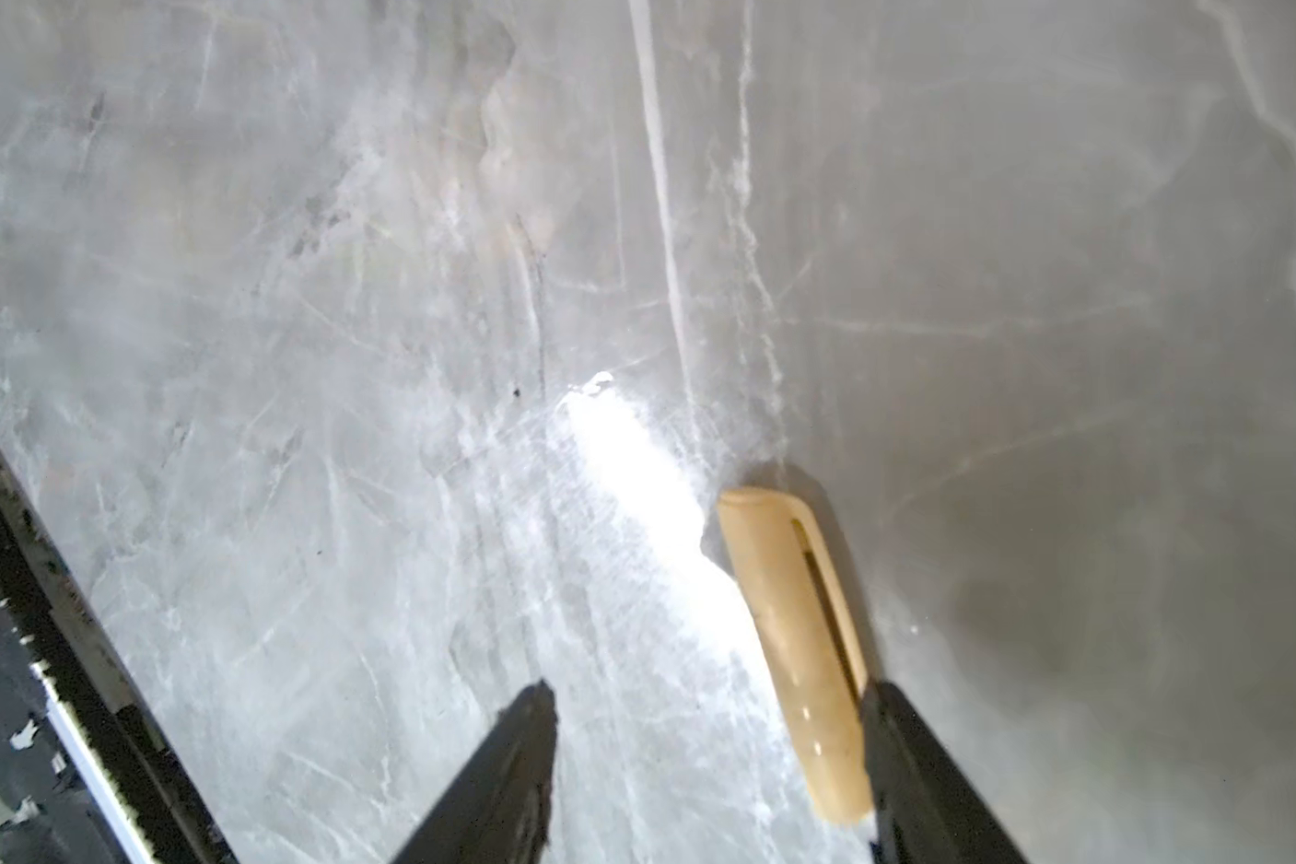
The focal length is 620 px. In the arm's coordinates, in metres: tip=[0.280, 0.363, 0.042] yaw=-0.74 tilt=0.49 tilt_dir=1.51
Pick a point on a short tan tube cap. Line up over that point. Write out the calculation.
Short tan tube cap: pixel (798, 648)
Where the gripper would land: (748, 633)
Gap right in the image ≈ 0.010 m
Gap up in the image ≈ 0.000 m
Image right, in the arm's axes = (cos(yaw), sin(yaw)) = (cos(-0.74), sin(-0.74)) = (0.738, -0.674)
Image up, in the arm's axes = (-sin(yaw), cos(yaw)) = (0.674, 0.738)
Move = gap right × image right + gap up × image up = 0.010 × (0.738, -0.674) + 0.000 × (0.674, 0.738) = (0.007, -0.007) m
Goal = tip + move = (0.280, 0.363) + (0.007, -0.007) = (0.287, 0.356) m
Distance to move = √(0.007² + (-0.007)²) = 0.010 m
Lined up already (within 0.02 m)? 0.010 < 0.02, so yes
